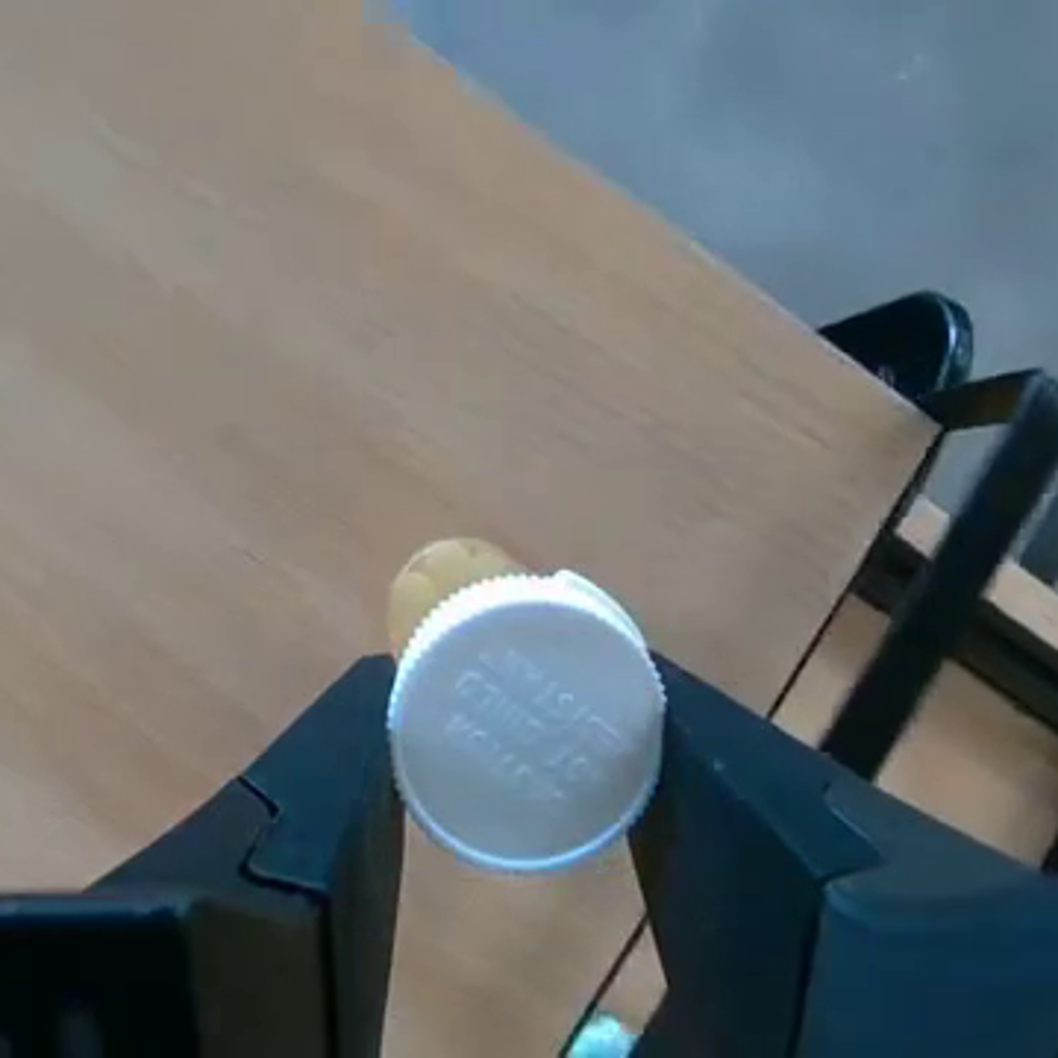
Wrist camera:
What does the white cap at (530, 689) measure across? Tell me briefly.
1.0 inches
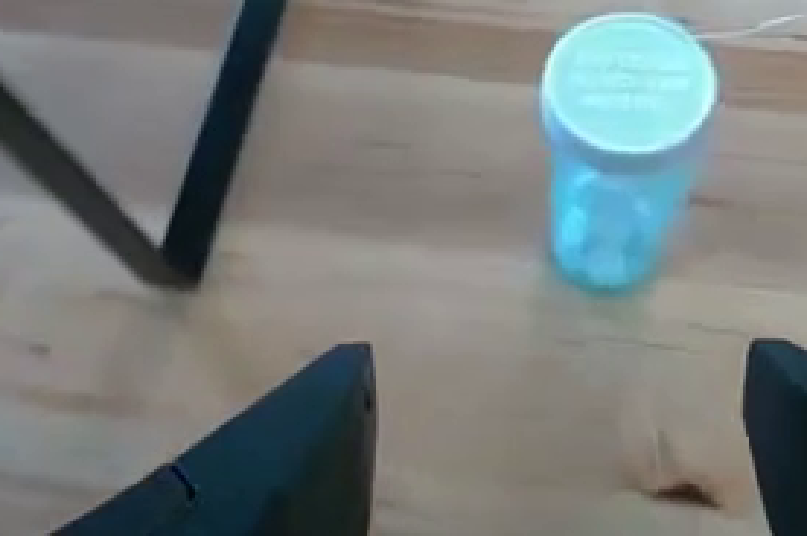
What does the light blue bottle at (627, 80) measure across? Tell me briefly.
0.9 inches
